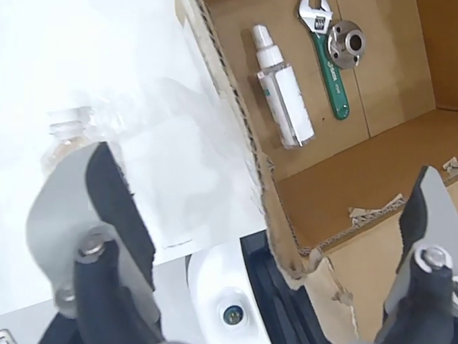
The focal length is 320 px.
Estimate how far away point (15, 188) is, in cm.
32.9
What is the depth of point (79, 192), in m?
0.10
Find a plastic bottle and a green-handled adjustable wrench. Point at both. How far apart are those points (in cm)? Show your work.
Plastic bottle: pixel (277, 78), depth ≈ 35.5 cm
Green-handled adjustable wrench: pixel (316, 19), depth ≈ 38.6 cm
Difference across the image ≈ 9.3 cm
Depth difference = 38.6 − 35.5 = 3.1 cm
Straight-line distance = √(difference across the image² + depth difference²) = √(9.3² + 3.1²) = 9.8 cm
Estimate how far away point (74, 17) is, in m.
0.32
